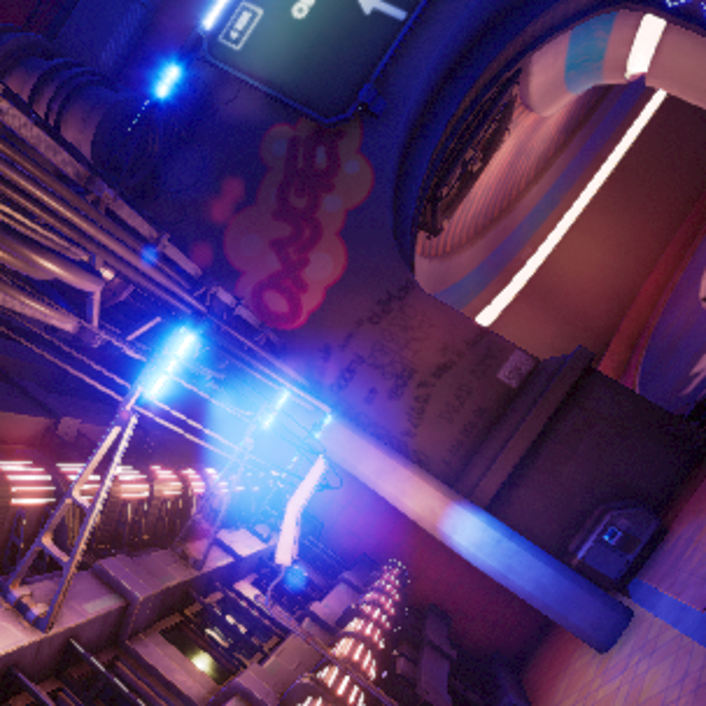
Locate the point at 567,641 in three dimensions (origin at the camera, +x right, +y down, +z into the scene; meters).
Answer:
(5.28, 7.50, 20.19)

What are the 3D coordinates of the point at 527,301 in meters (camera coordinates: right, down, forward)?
(10.62, -3.11, 51.42)

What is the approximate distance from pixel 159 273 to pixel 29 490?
3.15m

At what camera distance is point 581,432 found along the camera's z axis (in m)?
21.2

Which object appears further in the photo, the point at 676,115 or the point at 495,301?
the point at 676,115

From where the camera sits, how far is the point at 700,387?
2731cm

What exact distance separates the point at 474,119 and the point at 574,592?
59.5ft

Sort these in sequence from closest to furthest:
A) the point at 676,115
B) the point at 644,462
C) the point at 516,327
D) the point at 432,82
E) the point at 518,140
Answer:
the point at 644,462
the point at 432,82
the point at 518,140
the point at 516,327
the point at 676,115

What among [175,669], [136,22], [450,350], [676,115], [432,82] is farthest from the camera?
[676,115]

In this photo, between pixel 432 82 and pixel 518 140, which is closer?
pixel 432 82

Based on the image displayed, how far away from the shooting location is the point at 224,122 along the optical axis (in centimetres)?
2428

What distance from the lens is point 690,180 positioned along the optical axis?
209 feet

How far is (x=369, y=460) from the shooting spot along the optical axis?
2008 centimetres

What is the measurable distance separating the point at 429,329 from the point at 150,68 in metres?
14.5

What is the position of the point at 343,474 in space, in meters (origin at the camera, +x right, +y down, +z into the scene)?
(-0.48, 3.95, 24.10)

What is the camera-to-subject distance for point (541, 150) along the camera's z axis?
5557 cm

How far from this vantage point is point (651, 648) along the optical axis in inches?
595

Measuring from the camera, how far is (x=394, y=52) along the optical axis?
23.5 metres

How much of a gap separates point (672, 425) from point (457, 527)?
6780 millimetres

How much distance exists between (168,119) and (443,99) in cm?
917

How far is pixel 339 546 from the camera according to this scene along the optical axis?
23.7 metres

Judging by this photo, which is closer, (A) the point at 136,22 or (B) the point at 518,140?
(A) the point at 136,22

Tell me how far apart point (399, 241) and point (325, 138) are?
4.24m
